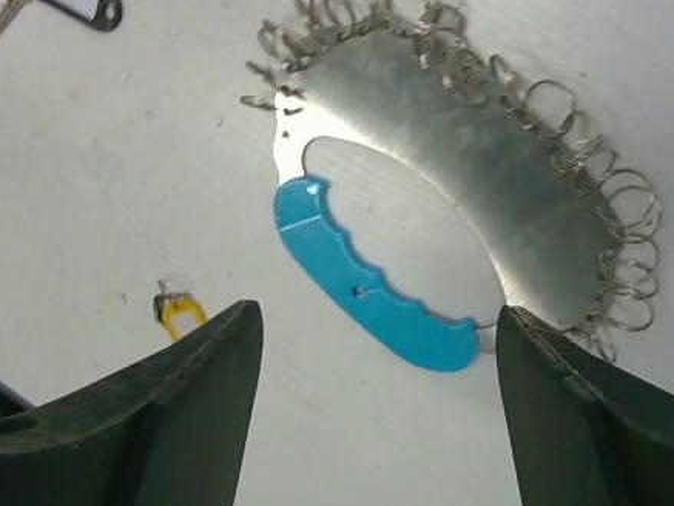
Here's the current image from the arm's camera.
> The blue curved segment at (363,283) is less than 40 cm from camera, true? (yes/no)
Yes.
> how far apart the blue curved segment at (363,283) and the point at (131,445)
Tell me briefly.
From the blue curved segment at (363,283) to the point at (131,445) it is 20.6 cm.
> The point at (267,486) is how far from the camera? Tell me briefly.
Measured from the camera, the point at (267,486) is 34.1 cm away.
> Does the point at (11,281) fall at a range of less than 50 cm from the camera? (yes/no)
Yes.
